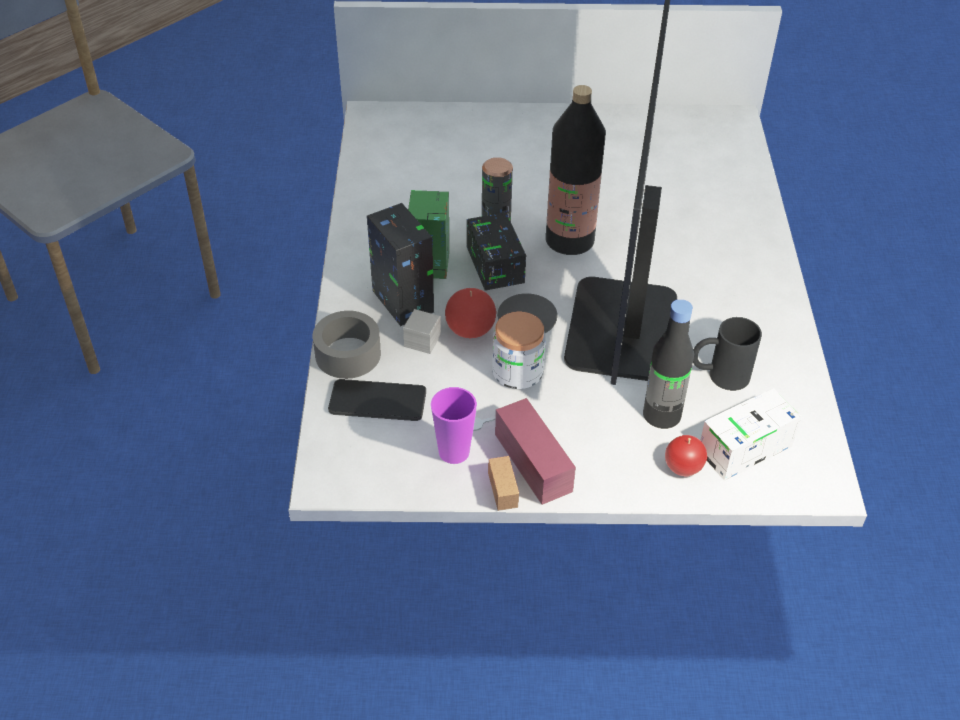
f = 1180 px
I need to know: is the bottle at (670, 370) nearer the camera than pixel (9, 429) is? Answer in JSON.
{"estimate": true}
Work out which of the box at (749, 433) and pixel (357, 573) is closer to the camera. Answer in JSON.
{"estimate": "box at (749, 433)"}
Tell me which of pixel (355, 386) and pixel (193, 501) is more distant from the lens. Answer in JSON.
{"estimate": "pixel (193, 501)"}
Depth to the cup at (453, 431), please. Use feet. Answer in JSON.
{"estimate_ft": 5.5}
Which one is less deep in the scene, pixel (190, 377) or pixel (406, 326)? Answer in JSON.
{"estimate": "pixel (406, 326)"}
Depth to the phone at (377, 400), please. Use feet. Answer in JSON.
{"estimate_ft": 6.0}
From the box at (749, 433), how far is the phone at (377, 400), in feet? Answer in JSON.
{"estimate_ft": 1.8}
